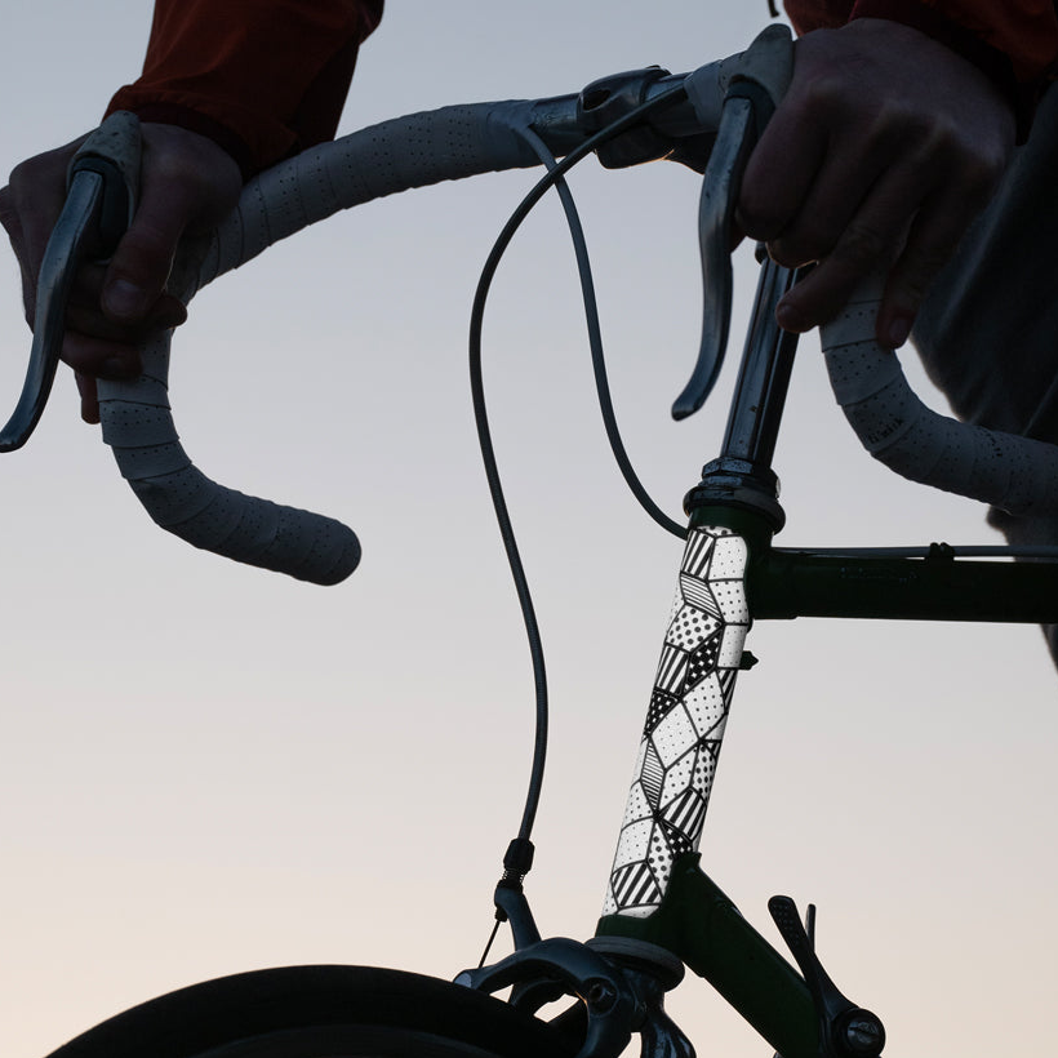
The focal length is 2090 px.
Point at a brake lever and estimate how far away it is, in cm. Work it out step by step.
Pixel: (723, 178)
Edges: (692, 414), (769, 27)
Span in the image = √((769 − 692)² + (414 − 27)²) = 395 px
Real span ≈ 12.5 cm
Depth = focal length × real span / span in the image = 2090 × 12.5 / 395 = 66.1 cm
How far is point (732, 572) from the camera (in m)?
0.77
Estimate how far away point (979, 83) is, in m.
0.68
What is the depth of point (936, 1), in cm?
68.7
